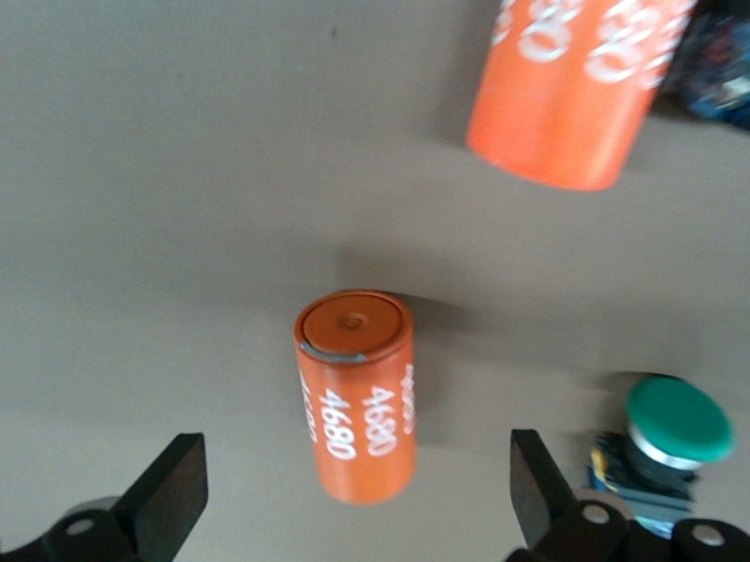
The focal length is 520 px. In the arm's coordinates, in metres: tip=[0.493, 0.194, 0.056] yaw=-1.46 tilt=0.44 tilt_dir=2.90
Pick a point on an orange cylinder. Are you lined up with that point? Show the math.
Orange cylinder: at (356, 394)
Where the gripper would land: (376, 383)
Error right in the image ≈ -0.007 m
Error up in the image ≈ -0.004 m
Image right, in the arm's axes = (cos(yaw), sin(yaw)) = (cos(-1.46), sin(-1.46)) = (0.111, -0.994)
Image up, in the arm's axes = (-sin(yaw), cos(yaw)) = (0.994, 0.111)
Move = error right × image right + error up × image up = -0.007 × (0.111, -0.994) + (-0.004) × (0.994, 0.111) = (-0.005, 0.007) m
New position = tip + move = (0.493, 0.194) + (-0.005, 0.007) = (0.488, 0.201) m
Distance to move = √((-0.005)² + 0.007²) = 0.009 m
Lined up (within 0.02 m)? 0.009 < 0.02, so yes
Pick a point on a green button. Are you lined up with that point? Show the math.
Green button: at (670, 434)
Where the gripper would land: (376, 383)
Error right in the image ≈ 0.109 m
Error up in the image ≈ -0.024 m
Image right, in the arm's axes = (cos(yaw), sin(yaw)) = (cos(-1.46), sin(-1.46)) = (0.111, -0.994)
Image up, in the arm's axes = (-sin(yaw), cos(yaw)) = (0.994, 0.111)
Move = error right × image right + error up × image up = 0.109 × (0.111, -0.994) + (-0.024) × (0.994, 0.111) = (-0.012, -0.111) m
New position = tip + move = (0.493, 0.194) + (-0.012, -0.111) = (0.481, 0.083) m
Distance to move = √((-0.012)² + (-0.111)²) = 0.112 m
Lined up (within 0.02 m)? 0.112 ≥ 0.02, so no
